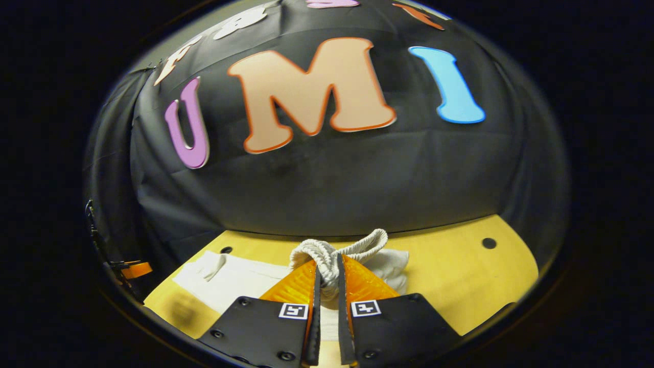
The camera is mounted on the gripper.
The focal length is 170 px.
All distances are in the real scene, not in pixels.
How far apart, point to point, are the spot at (435, 94) and the spot at (277, 224)?
approximately 638 millimeters
Judge whether the spot at (250, 125) lies more than 200 millimeters away from the camera.
yep
In this photo, does the spot at (435, 94) lie less than 470 millimeters from the point the shot was taken from?
yep
